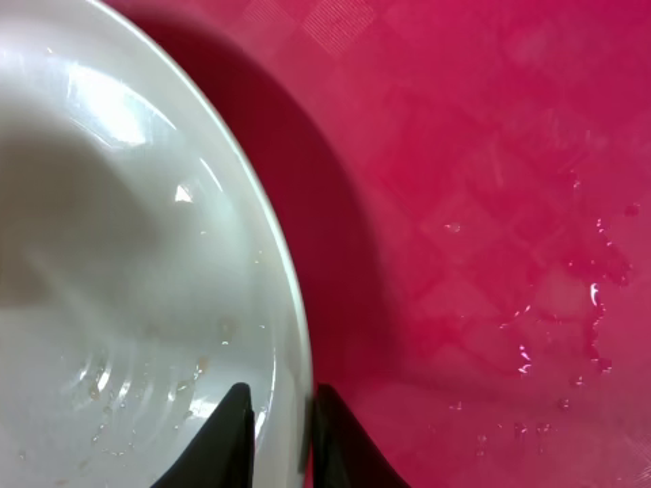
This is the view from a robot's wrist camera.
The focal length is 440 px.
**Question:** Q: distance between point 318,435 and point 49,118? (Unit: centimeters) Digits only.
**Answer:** 10.3

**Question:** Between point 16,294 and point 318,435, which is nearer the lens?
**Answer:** point 318,435

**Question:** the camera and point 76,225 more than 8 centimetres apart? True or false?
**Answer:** True.

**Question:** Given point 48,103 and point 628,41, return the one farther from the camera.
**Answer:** point 48,103

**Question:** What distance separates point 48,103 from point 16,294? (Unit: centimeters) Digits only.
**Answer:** 5.7

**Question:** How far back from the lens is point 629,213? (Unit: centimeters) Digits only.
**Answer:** 9.1

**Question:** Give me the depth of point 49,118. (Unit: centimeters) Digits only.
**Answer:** 10.9

